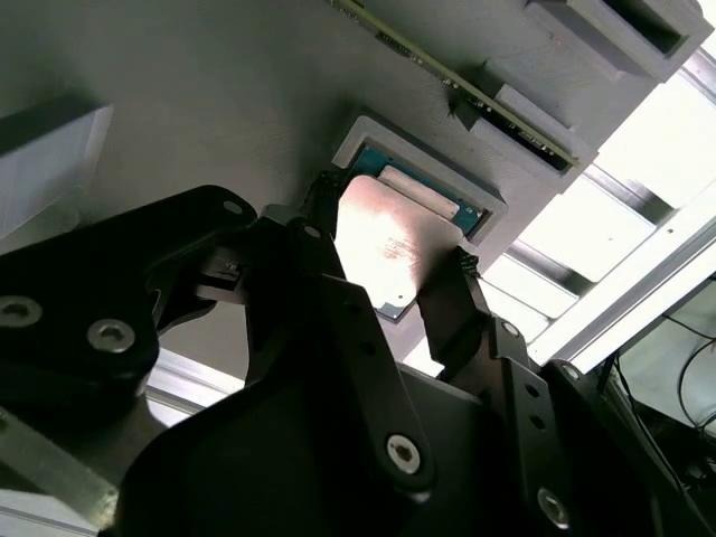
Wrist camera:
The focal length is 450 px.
Find the cpu. Give the pixel, then the depth in cm.
[380, 241], 14.5 centimeters
How far are the spot at pixel [309, 40] and the spot at pixel [405, 378] from each other? Measure in cm.
around 10.0 centimeters
Report the depth value at the spot at pixel [132, 300]. Measure in cm.
around 7.1 centimeters
